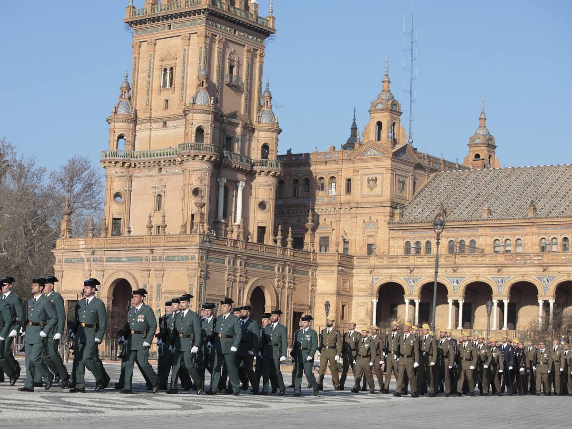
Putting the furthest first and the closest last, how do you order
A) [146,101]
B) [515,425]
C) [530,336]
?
[146,101] → [530,336] → [515,425]

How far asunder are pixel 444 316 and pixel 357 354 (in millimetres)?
45832

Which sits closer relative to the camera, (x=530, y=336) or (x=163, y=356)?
(x=163, y=356)

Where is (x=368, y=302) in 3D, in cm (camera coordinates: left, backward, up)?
(-557, -7741, -599)

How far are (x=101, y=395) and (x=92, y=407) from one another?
3.16 m

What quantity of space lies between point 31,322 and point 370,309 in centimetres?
5535

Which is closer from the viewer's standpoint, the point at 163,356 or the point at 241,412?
the point at 241,412

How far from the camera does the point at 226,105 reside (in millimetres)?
76412

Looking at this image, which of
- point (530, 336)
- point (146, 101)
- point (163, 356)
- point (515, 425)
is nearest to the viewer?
point (515, 425)

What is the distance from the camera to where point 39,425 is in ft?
55.2

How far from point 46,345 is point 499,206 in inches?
2285

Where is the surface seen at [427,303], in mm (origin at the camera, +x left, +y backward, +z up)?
(-9734, -78754, -6123)

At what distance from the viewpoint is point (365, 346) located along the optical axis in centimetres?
3202

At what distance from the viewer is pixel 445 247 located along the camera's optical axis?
259ft

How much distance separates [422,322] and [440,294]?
231 centimetres

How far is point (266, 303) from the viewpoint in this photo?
71119mm

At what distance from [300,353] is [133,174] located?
159 ft

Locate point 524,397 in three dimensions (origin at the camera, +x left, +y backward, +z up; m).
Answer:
(-7.45, -35.74, -5.71)

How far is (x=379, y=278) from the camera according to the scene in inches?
3038

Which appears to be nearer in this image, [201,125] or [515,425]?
[515,425]

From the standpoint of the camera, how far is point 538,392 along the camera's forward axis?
40029 millimetres

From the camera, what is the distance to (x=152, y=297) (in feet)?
218

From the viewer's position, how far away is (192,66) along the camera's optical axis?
246 ft
